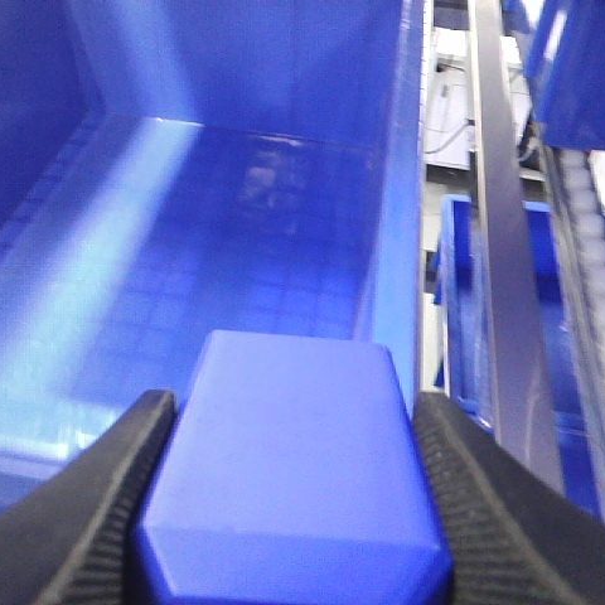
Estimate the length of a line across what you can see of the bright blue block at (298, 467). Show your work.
Actual size ≈ 3.9 cm
Endpoints: (160, 467), (421, 467)
Apparent size = 421 - 160 = 261 px
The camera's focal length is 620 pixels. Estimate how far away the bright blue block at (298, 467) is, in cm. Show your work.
Depth = focal length * actual size / apparent size = 620 * 3.9 / 261 = 9.3 cm
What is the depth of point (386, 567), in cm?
7.5
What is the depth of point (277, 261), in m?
0.528
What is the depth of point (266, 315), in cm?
48.4
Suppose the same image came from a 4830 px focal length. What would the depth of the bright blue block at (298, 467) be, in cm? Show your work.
Depth = focal length * actual size / apparent size = 4830 * 3.9 / 261 = 72.2 cm
